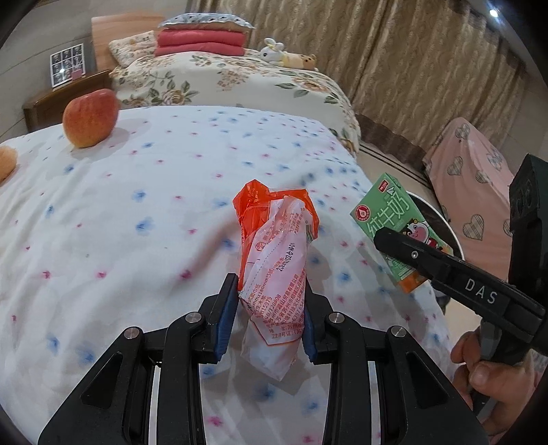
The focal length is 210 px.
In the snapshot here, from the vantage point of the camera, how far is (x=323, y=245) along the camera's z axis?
6.99 inches

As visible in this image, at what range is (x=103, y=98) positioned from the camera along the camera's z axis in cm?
18.0

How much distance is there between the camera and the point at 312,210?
139 mm

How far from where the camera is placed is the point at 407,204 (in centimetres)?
13.2

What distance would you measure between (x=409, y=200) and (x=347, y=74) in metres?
1.96

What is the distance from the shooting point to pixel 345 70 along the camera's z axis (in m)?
1.40

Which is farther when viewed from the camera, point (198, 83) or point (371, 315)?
point (198, 83)

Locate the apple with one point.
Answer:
(90, 118)

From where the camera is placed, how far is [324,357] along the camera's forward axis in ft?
0.21

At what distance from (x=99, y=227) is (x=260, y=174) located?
171 mm

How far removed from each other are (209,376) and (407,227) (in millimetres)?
165

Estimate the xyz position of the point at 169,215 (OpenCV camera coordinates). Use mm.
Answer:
(-79, -8, 164)

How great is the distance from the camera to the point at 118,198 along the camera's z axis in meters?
0.16

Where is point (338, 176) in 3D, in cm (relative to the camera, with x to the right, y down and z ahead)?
(9.7, -6.3, 25.8)

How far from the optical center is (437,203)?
141.3 cm

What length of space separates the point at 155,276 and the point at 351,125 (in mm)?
924

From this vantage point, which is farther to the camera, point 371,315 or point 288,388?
point 371,315

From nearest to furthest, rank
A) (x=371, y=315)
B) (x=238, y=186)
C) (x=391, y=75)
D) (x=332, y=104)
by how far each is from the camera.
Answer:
(x=371, y=315) → (x=238, y=186) → (x=332, y=104) → (x=391, y=75)
